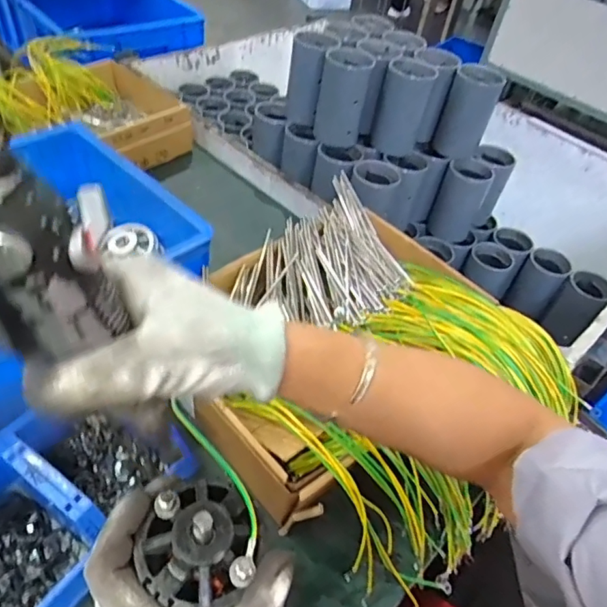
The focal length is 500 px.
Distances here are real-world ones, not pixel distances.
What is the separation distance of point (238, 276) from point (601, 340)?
19.81 inches

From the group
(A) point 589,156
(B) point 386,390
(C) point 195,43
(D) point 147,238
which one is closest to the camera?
(B) point 386,390

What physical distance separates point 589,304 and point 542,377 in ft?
1.002

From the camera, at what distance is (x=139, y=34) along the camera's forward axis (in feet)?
3.518

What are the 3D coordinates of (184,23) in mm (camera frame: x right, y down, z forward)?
(-272, -640, 1153)

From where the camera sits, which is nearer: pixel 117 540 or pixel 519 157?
pixel 117 540

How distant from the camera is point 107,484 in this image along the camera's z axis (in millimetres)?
502

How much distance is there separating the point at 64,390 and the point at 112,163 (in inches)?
20.13

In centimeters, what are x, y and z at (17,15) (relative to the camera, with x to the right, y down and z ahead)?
(-66.9, -67.3, 117.6)

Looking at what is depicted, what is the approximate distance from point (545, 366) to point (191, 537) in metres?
0.474

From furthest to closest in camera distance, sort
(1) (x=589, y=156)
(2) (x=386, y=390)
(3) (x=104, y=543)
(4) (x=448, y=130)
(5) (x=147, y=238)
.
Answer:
1. (1) (x=589, y=156)
2. (4) (x=448, y=130)
3. (5) (x=147, y=238)
4. (2) (x=386, y=390)
5. (3) (x=104, y=543)

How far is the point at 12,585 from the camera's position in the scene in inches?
16.79

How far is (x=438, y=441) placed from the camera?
323 millimetres

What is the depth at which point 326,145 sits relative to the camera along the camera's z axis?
0.805 metres

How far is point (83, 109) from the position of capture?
0.918 meters

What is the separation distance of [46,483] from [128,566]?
0.728 ft

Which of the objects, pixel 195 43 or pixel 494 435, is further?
pixel 195 43

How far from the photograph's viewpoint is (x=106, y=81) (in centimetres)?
97.1

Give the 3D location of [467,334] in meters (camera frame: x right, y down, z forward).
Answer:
(0.189, 0.036, 0.576)

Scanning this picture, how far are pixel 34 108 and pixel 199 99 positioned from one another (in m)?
0.356

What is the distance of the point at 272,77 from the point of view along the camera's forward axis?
122.3 centimetres

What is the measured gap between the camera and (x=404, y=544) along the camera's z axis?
0.498 meters

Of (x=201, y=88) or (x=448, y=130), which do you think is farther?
(x=201, y=88)
